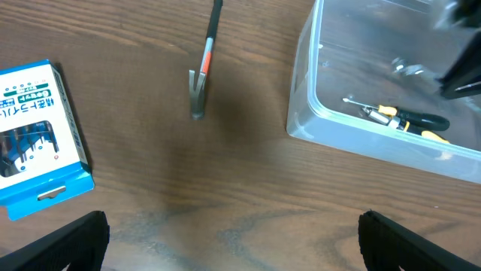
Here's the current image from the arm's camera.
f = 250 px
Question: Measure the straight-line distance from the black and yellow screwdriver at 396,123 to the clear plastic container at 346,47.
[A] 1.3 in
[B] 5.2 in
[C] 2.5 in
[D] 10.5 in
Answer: B

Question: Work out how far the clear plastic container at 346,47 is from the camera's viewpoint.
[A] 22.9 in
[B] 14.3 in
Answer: B

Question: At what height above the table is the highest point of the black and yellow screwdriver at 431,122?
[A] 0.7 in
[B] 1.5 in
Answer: A

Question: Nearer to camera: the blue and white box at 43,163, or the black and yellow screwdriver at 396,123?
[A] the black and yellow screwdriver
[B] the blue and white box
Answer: B

